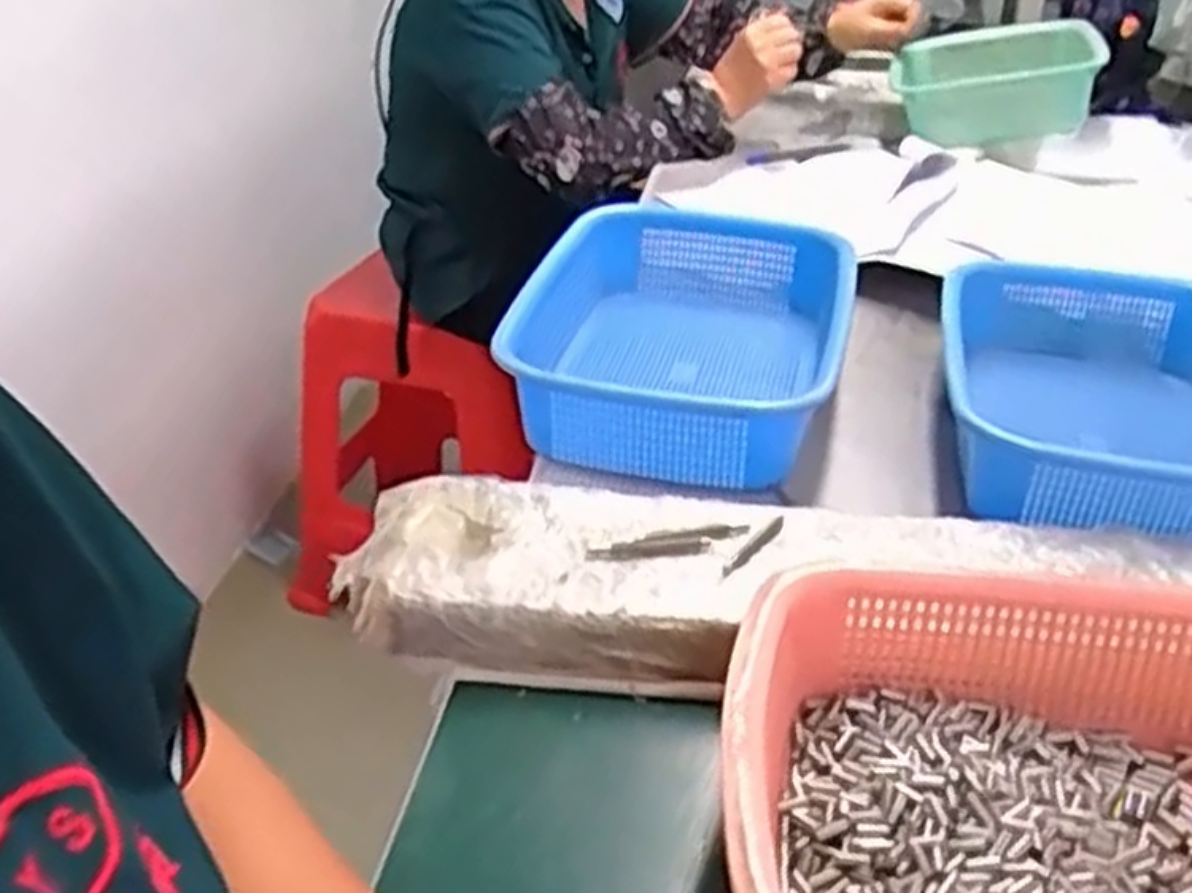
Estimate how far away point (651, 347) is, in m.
0.747
